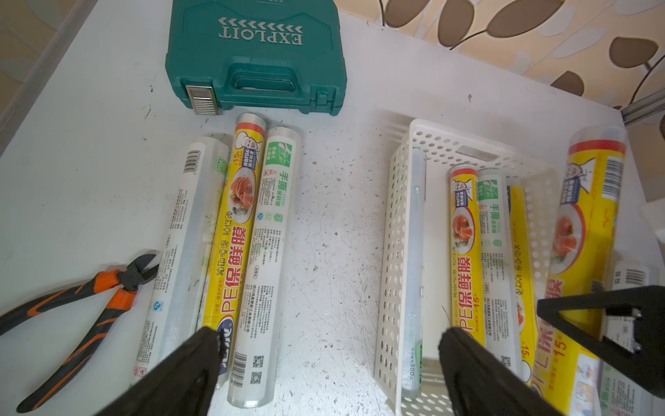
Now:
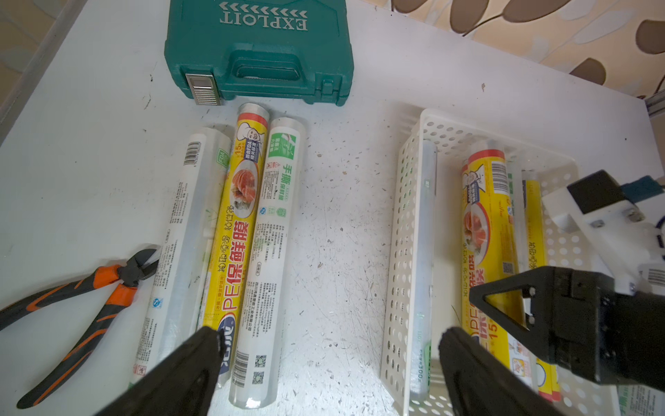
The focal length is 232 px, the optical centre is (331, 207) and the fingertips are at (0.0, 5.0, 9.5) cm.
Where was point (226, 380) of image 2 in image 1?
[224, 380]
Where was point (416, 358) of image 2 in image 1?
[408, 356]
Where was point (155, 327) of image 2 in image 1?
[156, 329]
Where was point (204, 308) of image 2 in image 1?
[203, 311]
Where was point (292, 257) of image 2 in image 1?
[288, 260]
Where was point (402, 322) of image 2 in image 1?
[394, 322]
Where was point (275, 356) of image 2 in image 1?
[273, 357]
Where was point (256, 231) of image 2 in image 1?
[254, 236]
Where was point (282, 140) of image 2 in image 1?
[278, 149]
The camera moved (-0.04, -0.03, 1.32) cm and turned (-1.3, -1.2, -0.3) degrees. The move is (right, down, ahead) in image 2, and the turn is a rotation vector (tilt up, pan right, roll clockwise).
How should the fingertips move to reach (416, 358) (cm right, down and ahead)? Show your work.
Match in image 1: (408, 356)
Lens distortion: small
With the camera's turn undone = (408, 356) rotated by (1.3, 1.2, 0.3) degrees = (412, 350)
Disparity in y = 350 − 358 = -8 px, too small to triangulate
Depth by eye ≈ 25.7 cm
Right of the camera ≈ 9.4 cm
Down from the camera ≈ 15.6 cm
Offset = (right, down, depth) − fingertips = (9.4, 15.6, 25.7) − (0.0, 5.0, 9.5) = (9.4, 10.6, 16.2) cm
Between the fingers? no
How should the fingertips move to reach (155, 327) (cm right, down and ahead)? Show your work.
Match in image 1: (156, 329)
Lens distortion: small
With the camera's turn undone = (156, 329) rotated by (1.3, 1.2, 0.3) degrees = (165, 320)
Disparity in x = 165 − 155 = 10 px
Pixels from centre = 165 − 331 = -166 px
Depth = (focal length × move right − pixels from centre × move ahead) / disparity = (232 × (-0.04) − (-166) × 1.32) / 10 = (-9.28 − (-219.12)) / 10 = 209.84 / 10 = 21.0 cm
Right of the camera ≈ -16.0 cm
Down from the camera ≈ 10.2 cm
Offset = (right, down, depth) − fingertips = (-16.0, 10.2, 21.0) − (0.0, 5.0, 9.5) = (-16.0, 5.2, 11.5) cm
Between the fingers? no
